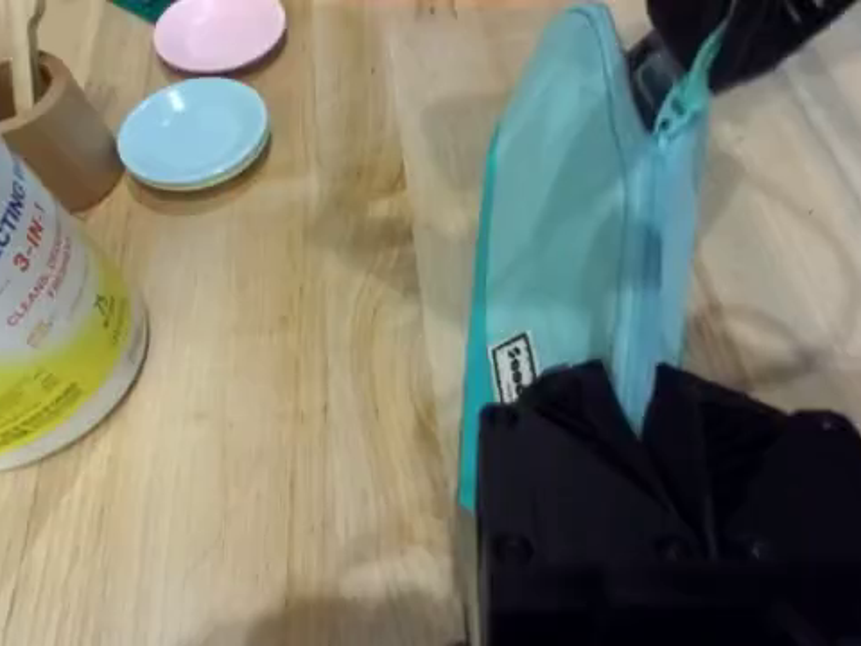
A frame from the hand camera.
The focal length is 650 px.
I'd like to know the width of the light-blue dish at (194, 130). Use metres. Round it. Number only.
=> 0.08
The wooden cup at (51, 126) to the pink dish at (223, 31), how far? Use metres. Round it. Number only.
=> 0.14
